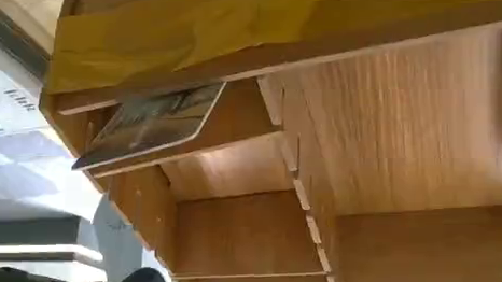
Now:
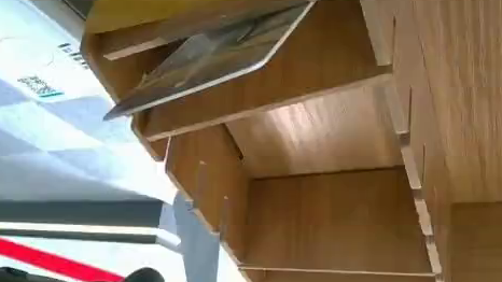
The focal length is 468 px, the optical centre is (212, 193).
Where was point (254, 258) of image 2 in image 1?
[184, 269]
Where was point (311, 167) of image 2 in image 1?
[226, 192]
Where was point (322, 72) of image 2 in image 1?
[234, 128]
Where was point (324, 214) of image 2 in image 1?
[240, 230]
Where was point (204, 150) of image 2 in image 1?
[139, 181]
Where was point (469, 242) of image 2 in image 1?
[351, 246]
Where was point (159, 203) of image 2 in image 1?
[74, 220]
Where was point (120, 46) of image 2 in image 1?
[73, 105]
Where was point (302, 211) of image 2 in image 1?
[222, 228]
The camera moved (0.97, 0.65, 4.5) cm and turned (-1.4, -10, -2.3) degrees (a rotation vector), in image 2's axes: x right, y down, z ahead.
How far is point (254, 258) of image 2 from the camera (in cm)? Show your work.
Same point in image 1: (184, 269)
Lens distortion: small
Corrected for the turn = (184, 269) rotated by (1.4, 10, 2.3) degrees = (263, 258)
Parallax in x = 263 - 254 = 9 px, too small to triangulate
Depth by eye ~ 24.1 cm
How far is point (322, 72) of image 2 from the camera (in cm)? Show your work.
Same point in image 1: (234, 128)
Lens distortion: small
Corrected for the turn = (234, 128) rotated by (1.4, 10, 2.3) degrees = (321, 117)
Parallax in y = 117 - 72 = 45 px
Pixels from centre = 117 - 193 = -76 px
Depth = (focal length * move down - pixels from centre * move ahead) / parallax = (468 * 0.65 - (-76) * 4.5) / 45 = (304.2 - (-342)) / 45 = 646.2 / 45 = 14.4 cm
